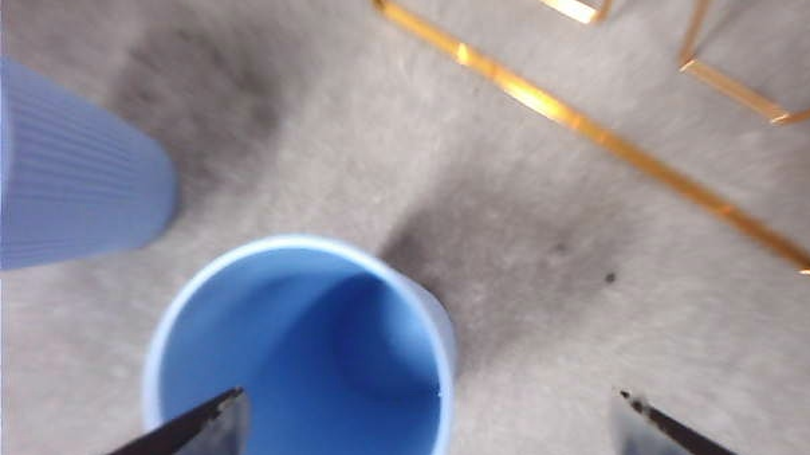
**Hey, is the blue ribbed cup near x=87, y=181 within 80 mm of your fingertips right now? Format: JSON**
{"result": false}

